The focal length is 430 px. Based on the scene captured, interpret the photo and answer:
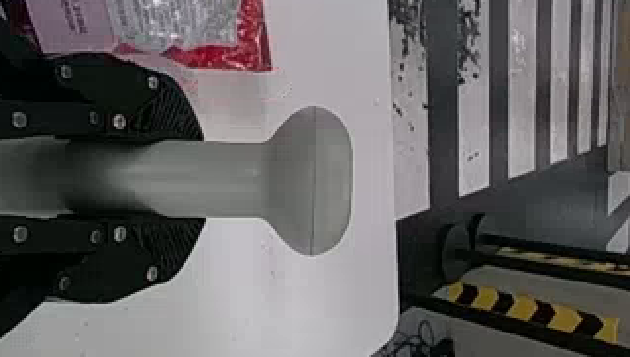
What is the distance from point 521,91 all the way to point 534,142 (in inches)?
20.16

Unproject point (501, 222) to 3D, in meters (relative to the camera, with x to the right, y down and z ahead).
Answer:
(1.254, 0.297, 2.797)

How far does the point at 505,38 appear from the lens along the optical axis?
2.66 m

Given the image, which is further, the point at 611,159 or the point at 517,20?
the point at 611,159

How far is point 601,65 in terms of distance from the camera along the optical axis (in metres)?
4.67

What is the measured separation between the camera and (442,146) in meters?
2.16

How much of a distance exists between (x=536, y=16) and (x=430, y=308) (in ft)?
8.56

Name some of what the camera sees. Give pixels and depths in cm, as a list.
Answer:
- pink panel [67,0]: 22.1 cm

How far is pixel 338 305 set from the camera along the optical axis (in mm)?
497

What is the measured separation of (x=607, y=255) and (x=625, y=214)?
5.59 meters

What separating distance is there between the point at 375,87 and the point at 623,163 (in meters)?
6.17

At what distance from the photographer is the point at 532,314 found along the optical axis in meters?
1.96

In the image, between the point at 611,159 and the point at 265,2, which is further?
the point at 611,159

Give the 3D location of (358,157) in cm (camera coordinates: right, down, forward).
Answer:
(5.2, -2.5, 50.5)

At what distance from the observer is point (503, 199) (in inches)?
110.69

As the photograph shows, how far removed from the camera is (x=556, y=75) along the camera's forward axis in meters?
3.48

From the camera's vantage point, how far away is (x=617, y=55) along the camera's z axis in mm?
5296

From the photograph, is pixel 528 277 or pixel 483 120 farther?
pixel 483 120
